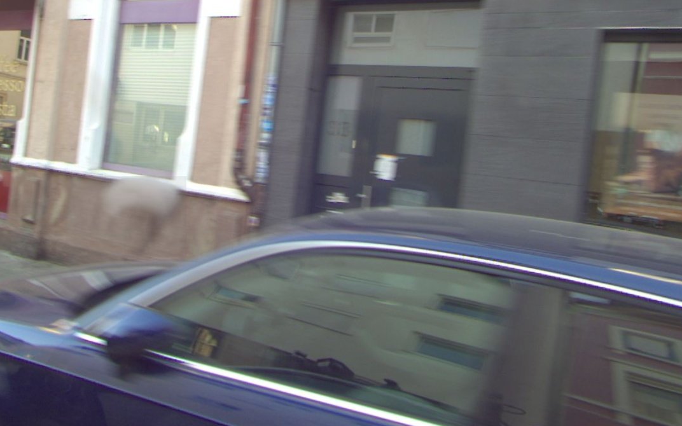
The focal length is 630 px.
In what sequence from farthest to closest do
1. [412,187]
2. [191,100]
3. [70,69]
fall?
[70,69], [191,100], [412,187]

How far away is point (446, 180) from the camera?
5482 mm

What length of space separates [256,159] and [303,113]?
0.63 meters

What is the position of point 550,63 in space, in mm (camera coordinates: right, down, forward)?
(1520, -1066, 4894)

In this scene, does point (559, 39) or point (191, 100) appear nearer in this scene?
point (559, 39)

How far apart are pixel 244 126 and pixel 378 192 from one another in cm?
134

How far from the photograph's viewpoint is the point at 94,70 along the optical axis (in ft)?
22.0

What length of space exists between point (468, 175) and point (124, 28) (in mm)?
4217

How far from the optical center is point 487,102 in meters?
5.07

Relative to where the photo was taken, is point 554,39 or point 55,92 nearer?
point 554,39

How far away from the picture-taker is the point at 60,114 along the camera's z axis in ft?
22.6

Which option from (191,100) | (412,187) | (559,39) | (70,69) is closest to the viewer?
(559,39)

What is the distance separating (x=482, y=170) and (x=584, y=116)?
781 mm

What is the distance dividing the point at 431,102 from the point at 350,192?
1.03 m

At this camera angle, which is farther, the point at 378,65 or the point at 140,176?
the point at 140,176

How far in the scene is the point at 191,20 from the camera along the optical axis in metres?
6.42

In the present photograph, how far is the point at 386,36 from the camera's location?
18.7 feet

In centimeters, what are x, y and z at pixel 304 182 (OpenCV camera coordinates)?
(-35, -27, 586)

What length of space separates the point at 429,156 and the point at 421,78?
0.64 m

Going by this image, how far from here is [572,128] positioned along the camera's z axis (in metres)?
4.85

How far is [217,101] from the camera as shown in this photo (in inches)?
239

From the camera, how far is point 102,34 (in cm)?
669

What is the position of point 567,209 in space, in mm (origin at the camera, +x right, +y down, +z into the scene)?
(1604, -33, 4870)
